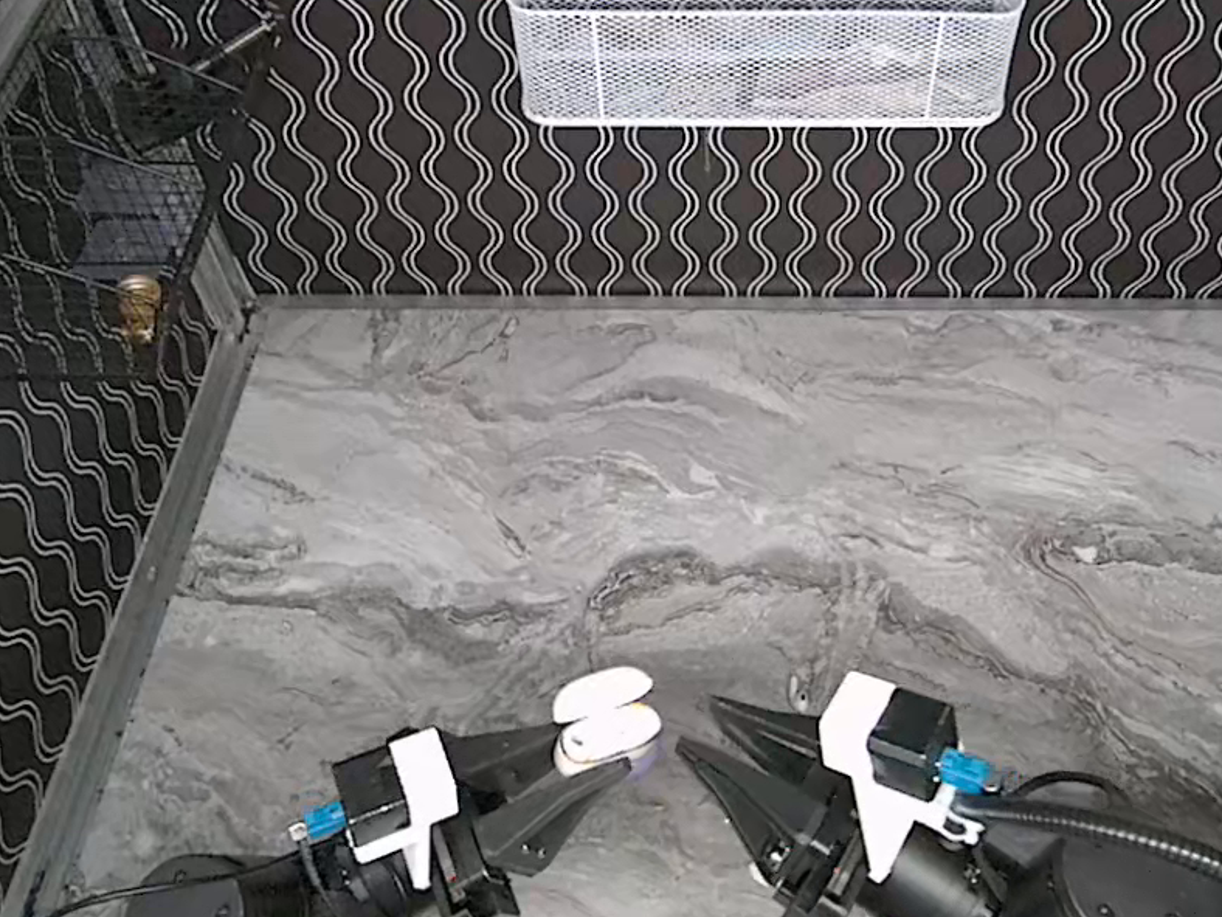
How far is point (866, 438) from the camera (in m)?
1.122
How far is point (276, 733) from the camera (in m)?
0.935
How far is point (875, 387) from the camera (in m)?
1.161
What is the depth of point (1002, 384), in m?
1.173
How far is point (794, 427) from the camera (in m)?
1.130
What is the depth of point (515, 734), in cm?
57.6
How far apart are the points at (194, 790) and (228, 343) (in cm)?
54.0
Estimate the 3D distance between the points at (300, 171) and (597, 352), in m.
0.341
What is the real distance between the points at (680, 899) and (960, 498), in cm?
43.9
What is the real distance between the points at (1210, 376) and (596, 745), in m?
0.848
